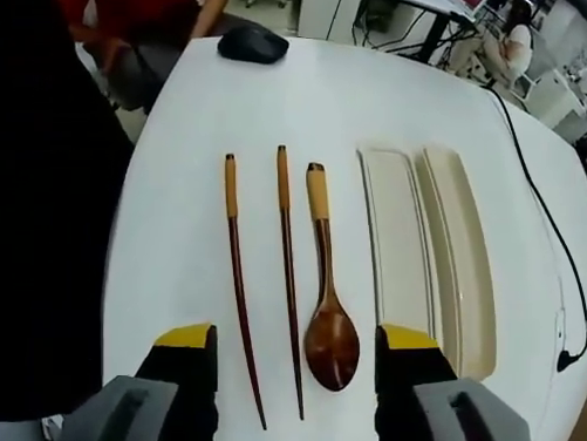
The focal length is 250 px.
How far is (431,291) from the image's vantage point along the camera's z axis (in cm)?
19.1

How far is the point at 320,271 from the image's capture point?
190mm

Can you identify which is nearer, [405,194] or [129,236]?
[129,236]

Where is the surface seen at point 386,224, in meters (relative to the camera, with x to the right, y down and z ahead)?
(0.082, 0.004, 0.210)

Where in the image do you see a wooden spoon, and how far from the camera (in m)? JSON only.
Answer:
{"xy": [327, 296], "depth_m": 0.178}

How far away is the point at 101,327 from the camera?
0.496 feet

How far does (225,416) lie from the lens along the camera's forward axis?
5.56 inches

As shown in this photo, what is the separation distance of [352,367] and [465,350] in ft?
0.401

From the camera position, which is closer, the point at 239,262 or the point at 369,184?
the point at 239,262

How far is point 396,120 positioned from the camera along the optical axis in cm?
26.4

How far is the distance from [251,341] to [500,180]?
0.368m

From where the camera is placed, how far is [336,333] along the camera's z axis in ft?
0.519

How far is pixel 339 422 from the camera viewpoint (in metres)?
0.146

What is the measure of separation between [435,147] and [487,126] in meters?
0.177

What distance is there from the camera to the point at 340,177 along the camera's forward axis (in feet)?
0.735

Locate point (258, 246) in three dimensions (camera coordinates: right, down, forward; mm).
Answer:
(-27, 21, 193)

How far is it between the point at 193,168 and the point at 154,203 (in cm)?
4.9

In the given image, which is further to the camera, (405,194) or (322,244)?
(405,194)

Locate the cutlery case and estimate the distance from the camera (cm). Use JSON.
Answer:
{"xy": [397, 255], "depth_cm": 20.1}
